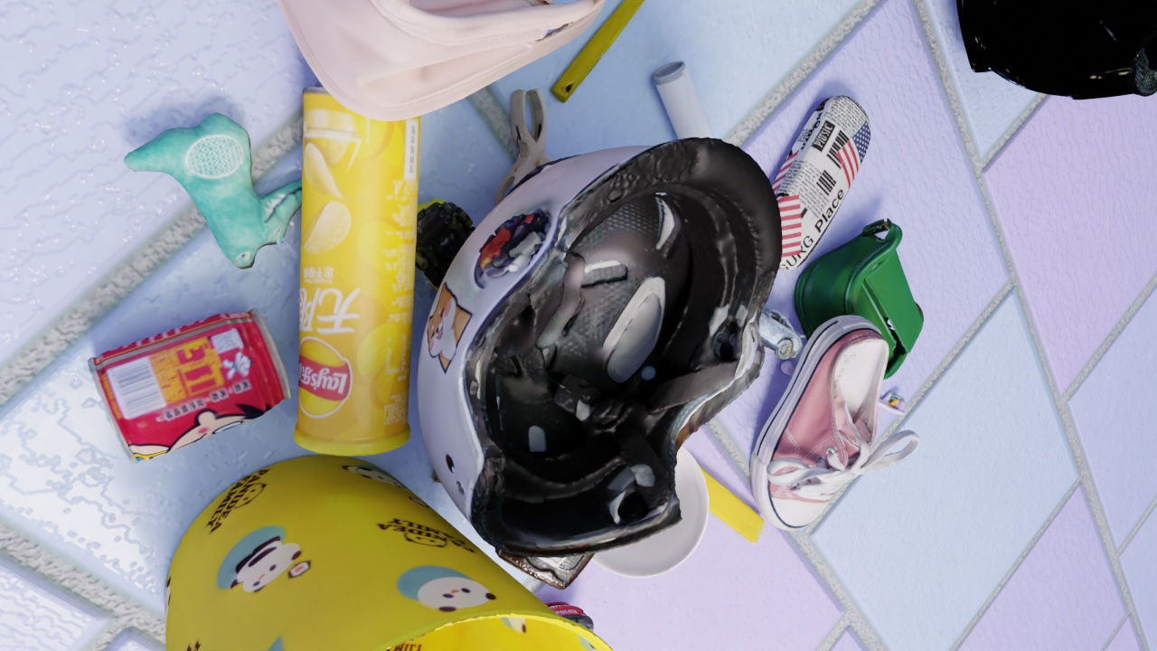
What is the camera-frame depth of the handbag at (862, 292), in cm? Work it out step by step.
Edges: (885, 218), (885, 378)
Real span parallel to the image plane ≈ 15.2 cm
Span in the image = 378 − 218 = 160 px
Focal length ≈ 830 px
Depth = focal length × real span / span in the image = 830 × 15.2 / 160 = 78.8 cm
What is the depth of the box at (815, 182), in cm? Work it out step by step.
Edges: (865, 114), (780, 268)
Real span parallel to the image plane ≈ 15.4 cm
Span in the image = √((865 − 780)² + (268 − 114)²) = 176 px
Depth = focal length × real span / span in the image = 830 × 15.4 / 176 = 72.6 cm
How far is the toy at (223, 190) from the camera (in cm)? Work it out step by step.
Edges: (164, 132), (282, 240)
Real span parallel to the image plane ≈ 9.5 cm
Span in the image = √((282 − 164)² + (240 − 132)²) = 160 px
Depth = focal length × real span / span in the image = 830 × 9.5 / 160 = 49.3 cm
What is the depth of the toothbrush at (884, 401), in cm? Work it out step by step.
Edges: (783, 360), (906, 404)
Real span parallel to the image plane ≈ 13.2 cm
Span in the image = √((906 − 783)² + (404 − 360)²) = 131 px
Depth = focal length × real span / span in the image = 830 × 13.2 / 131 = 83.6 cm
